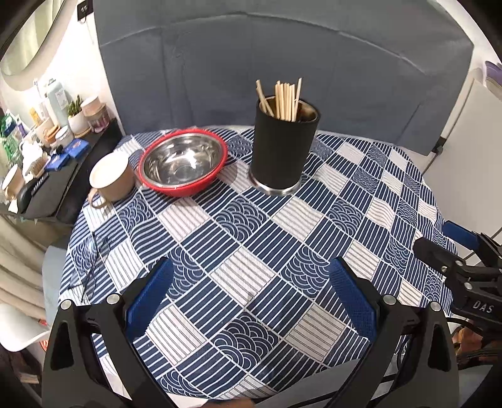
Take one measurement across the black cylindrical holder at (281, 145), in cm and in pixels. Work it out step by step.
Actual size ~ 9.8 cm
Edges: (253, 143), (309, 150)
Size in the image = sqrt((309 - 253)**2 + (150 - 143)**2) = 56 px
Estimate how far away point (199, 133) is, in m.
0.399
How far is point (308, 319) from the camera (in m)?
0.247
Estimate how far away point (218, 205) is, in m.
0.362
